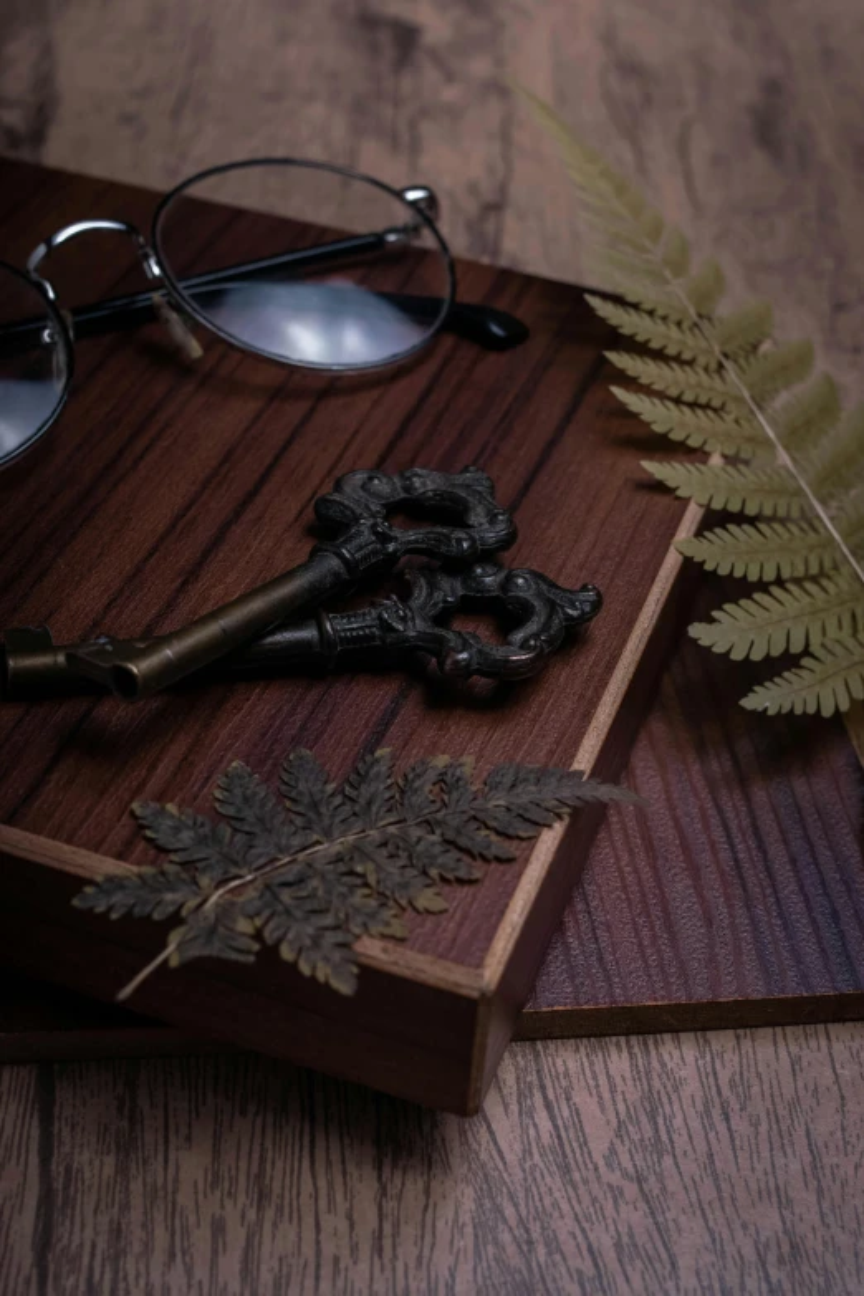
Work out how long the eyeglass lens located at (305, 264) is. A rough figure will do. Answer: About 5 centimetres
